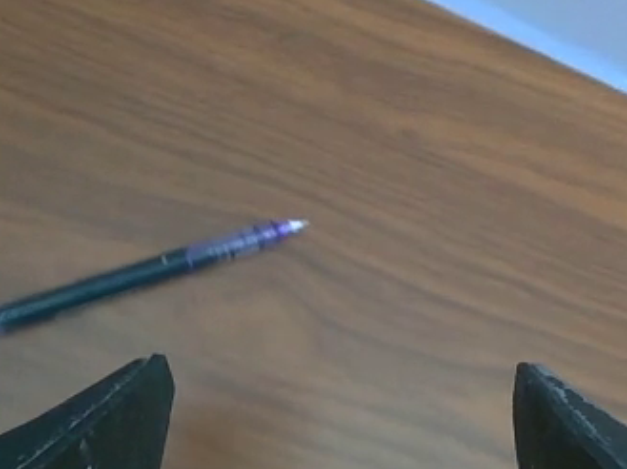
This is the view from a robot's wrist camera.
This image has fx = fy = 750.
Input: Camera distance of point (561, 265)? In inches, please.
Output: 12.0in
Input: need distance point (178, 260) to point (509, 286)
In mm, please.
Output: 131mm
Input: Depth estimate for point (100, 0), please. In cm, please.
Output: 29.4cm
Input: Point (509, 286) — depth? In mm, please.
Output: 297mm
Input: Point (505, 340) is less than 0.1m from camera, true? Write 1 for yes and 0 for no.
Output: 0
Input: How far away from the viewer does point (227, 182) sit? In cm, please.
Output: 28.5cm
